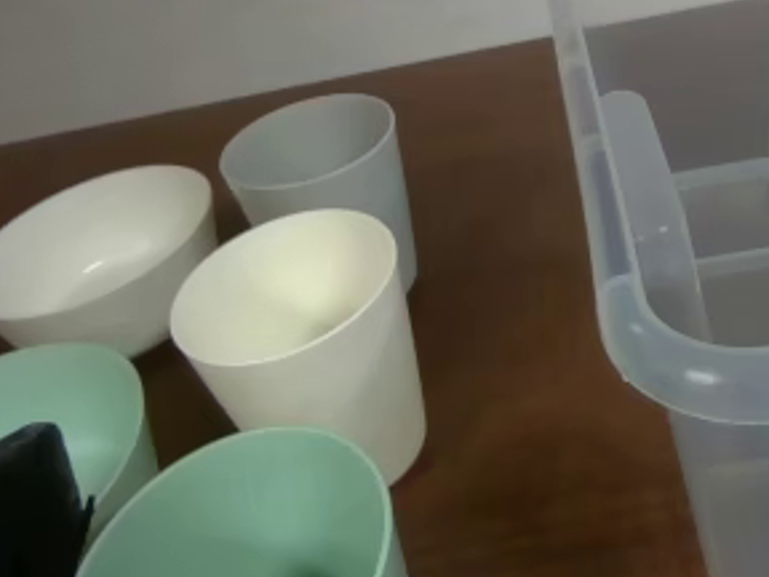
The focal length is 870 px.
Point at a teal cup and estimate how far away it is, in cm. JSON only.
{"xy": [246, 554], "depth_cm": 23.7}
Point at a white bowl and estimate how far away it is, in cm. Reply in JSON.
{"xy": [76, 276], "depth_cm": 45.0}
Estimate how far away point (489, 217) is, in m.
0.453
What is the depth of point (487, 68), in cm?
61.4
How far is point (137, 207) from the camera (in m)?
0.461
